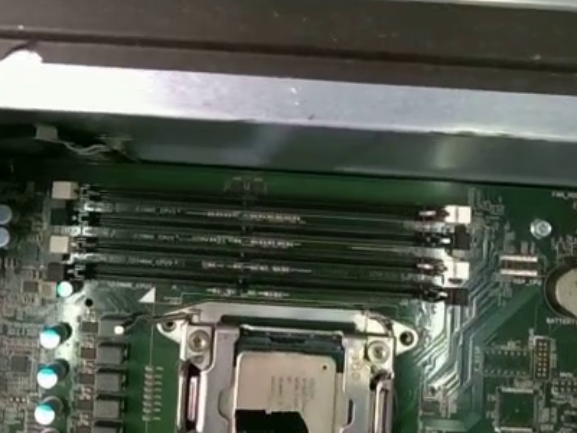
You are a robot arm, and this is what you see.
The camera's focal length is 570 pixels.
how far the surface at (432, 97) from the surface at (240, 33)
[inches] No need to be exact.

1 inch

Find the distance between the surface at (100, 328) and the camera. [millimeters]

215 millimeters

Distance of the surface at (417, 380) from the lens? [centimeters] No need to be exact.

23 centimeters

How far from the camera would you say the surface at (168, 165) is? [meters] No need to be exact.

0.21 meters

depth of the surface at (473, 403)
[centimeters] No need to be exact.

24 centimeters

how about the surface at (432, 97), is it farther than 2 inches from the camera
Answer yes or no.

yes

